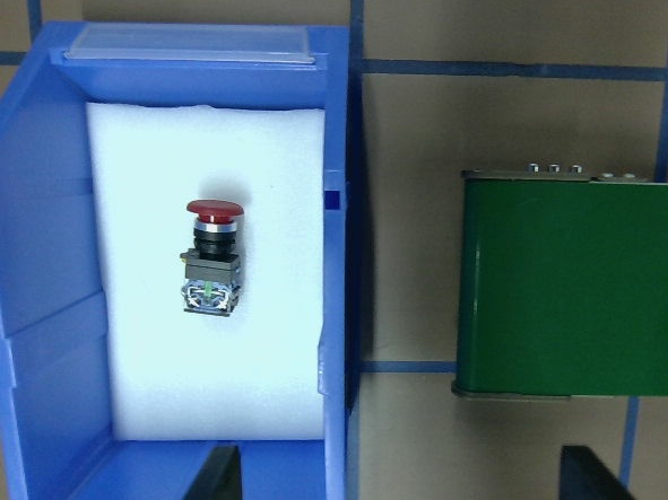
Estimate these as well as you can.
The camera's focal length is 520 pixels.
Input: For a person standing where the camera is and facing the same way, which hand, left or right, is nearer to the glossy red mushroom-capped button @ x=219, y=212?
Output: Left
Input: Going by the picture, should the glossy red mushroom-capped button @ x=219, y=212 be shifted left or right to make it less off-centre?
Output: Right
